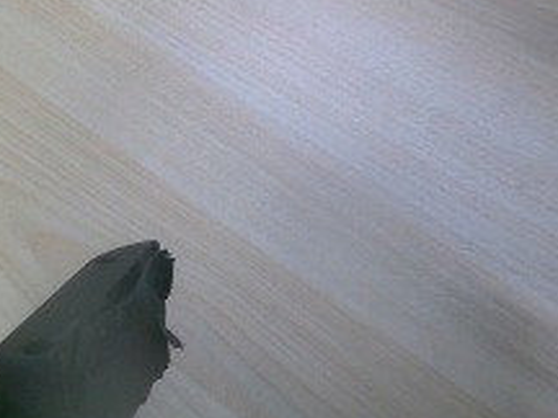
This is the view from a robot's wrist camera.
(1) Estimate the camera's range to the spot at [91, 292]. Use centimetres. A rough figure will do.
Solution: 8 cm
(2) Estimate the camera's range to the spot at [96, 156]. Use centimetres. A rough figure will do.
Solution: 18 cm
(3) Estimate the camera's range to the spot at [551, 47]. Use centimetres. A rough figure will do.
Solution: 14 cm
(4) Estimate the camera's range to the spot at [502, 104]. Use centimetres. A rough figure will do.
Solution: 15 cm
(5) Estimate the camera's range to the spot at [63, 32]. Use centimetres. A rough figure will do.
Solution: 19 cm
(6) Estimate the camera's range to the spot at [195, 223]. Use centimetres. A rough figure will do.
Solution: 16 cm
